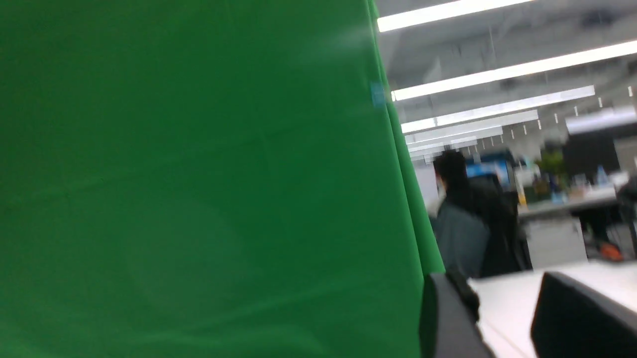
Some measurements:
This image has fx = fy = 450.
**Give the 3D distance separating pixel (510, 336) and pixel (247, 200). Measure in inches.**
about 22 in

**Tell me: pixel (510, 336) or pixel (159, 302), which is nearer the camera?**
pixel (159, 302)

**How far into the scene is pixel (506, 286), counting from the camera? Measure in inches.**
about 47 in

